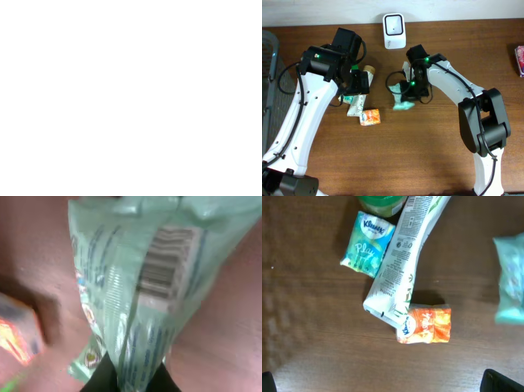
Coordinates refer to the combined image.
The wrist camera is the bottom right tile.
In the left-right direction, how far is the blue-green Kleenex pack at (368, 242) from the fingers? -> That's 1.4cm left.
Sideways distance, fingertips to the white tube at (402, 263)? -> My estimate is 2.8cm right.
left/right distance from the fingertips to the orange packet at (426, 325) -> Maybe 6.5cm right.
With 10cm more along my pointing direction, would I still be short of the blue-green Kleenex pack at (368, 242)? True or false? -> true
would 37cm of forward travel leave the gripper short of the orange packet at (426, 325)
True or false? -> false
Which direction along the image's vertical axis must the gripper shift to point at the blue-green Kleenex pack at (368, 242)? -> Needs to go up.
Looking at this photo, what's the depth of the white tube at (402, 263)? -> About 25.8cm.
